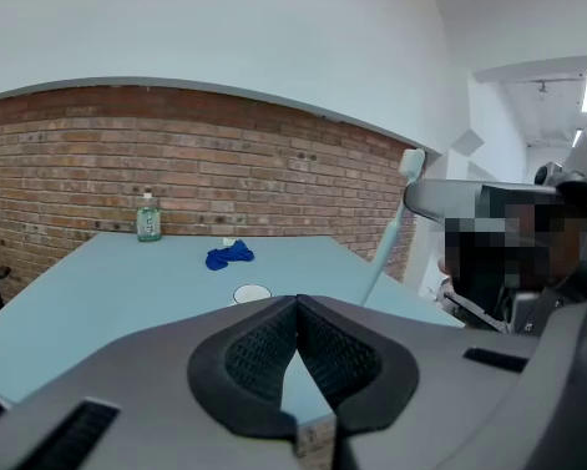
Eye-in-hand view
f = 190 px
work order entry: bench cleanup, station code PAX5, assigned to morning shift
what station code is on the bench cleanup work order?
it's PAX5
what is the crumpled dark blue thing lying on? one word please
table
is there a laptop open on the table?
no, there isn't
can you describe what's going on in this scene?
a gripper with dark textured fingers is in front of a light blue table, with a brick wall behind it. on the table there's a bottle of green liquid, a crumpled blue cloth and a round white item. off to the right, another gripper-like device seems to be holding a toothbrush upright.
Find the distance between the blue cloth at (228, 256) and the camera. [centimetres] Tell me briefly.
It's about 69.3 centimetres away.
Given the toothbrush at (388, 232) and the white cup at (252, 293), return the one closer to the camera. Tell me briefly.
The toothbrush, it seems.
